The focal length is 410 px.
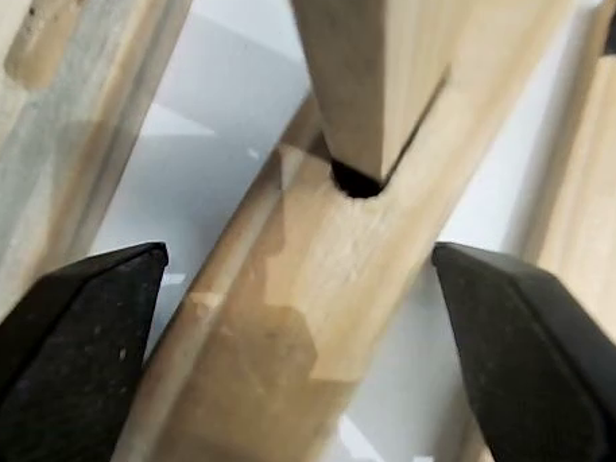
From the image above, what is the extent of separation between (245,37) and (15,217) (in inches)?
3.15

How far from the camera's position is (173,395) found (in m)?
0.08

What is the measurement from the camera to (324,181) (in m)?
0.08

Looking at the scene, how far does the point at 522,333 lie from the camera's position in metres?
0.06

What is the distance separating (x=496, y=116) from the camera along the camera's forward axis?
8.5 cm

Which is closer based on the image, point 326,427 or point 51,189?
point 326,427

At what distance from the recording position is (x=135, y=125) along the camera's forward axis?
0.396 feet

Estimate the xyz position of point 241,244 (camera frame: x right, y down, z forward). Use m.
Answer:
(-0.014, 0.003, 0.084)

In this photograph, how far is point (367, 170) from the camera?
80mm

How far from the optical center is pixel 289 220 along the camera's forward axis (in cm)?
8.2

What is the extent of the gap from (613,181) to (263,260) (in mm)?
85

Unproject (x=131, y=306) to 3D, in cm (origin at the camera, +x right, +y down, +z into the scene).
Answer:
(-3.6, 1.6, 8.5)

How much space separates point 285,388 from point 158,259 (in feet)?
0.14

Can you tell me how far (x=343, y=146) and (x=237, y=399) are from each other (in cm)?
5.3

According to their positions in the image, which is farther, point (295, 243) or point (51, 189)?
point (51, 189)

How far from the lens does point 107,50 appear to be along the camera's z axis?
109 millimetres

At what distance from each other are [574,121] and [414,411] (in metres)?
0.08

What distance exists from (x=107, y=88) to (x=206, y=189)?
36 mm

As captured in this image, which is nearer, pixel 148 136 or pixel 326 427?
pixel 326 427

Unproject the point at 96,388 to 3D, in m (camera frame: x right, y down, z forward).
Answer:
(-0.036, 0.027, 0.070)

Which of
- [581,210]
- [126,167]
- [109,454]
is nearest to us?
[109,454]

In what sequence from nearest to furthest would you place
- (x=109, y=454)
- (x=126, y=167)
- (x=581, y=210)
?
(x=109, y=454) → (x=581, y=210) → (x=126, y=167)

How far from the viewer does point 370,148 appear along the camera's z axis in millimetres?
69
